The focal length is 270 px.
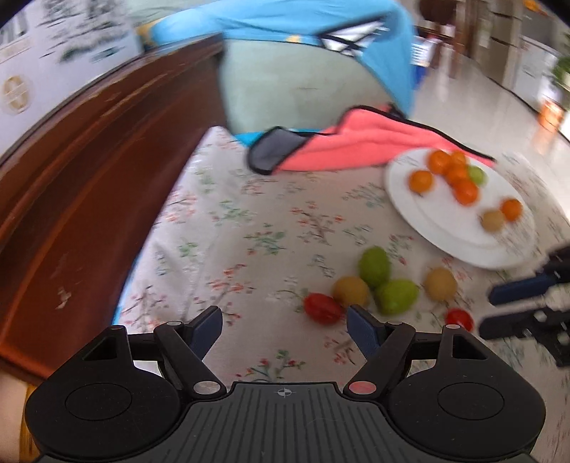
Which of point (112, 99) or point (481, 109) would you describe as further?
point (481, 109)

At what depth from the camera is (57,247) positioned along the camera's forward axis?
0.13 meters

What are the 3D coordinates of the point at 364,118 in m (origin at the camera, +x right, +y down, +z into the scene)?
(0.110, -0.179, 0.328)

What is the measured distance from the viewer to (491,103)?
4.521 feet

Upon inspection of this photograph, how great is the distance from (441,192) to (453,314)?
16.4cm

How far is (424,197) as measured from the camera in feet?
0.89

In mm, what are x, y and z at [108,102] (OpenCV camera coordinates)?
(-133, -108, 144)

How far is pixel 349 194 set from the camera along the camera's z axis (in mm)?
292

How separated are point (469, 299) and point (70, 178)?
333 mm

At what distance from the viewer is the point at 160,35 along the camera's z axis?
304 mm

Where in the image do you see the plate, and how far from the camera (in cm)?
(445, 227), 24.1 cm

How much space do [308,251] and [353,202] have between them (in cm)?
8.6

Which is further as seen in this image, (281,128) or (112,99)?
(281,128)

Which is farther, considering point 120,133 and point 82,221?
point 120,133

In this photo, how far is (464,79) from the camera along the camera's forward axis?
69.18 inches

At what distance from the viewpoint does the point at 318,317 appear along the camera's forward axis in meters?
0.19

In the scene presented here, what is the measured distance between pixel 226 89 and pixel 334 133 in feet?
0.65

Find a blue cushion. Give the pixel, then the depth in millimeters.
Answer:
[320, 32], 287 millimeters

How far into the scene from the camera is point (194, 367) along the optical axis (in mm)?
71
